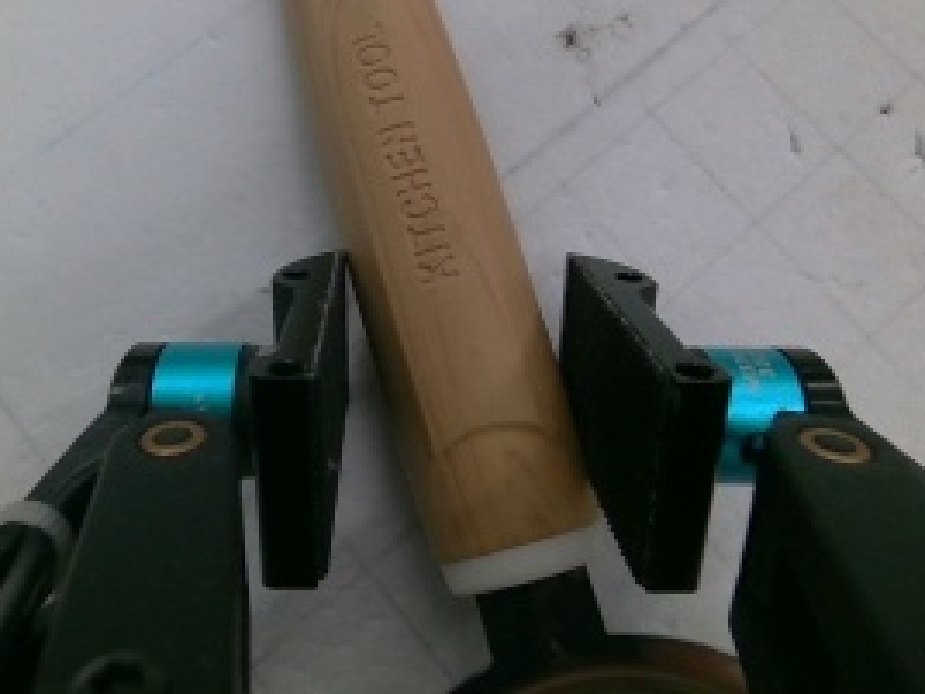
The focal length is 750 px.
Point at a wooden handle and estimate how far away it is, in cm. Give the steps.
Location: (446, 295)
Edge pixels: (340, 222), (496, 177)
Apparent span = sqrt((496 - 340)^2 + (222 - 177)^2) = 162 px
Physical span: about 2.2 cm
Distance = focal length * physical span / apparent span = 750 * 2.2 / 162 = 10.2 cm
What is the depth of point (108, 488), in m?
0.061
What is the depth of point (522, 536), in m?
0.087
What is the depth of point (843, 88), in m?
0.122
